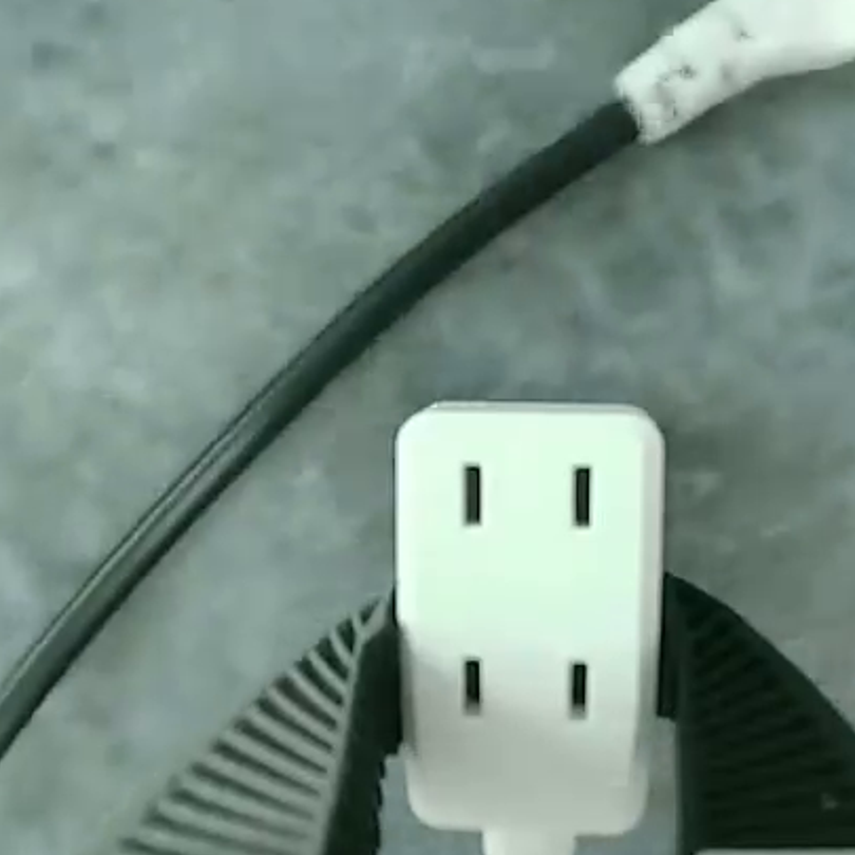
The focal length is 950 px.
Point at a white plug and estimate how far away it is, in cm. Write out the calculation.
Location: (530, 530)
Opposite edges: (402, 637), (657, 637)
Span in pixels = 657 − 402 = 255 px
Actual span ≈ 3.0 cm
Distance from the camera = focal length × actual span ÷ span in pixels = 950 × 3.0 ÷ 255 = 11.2 cm
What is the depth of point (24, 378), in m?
0.12
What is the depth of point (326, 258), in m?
0.12
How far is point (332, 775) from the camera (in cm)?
9.0
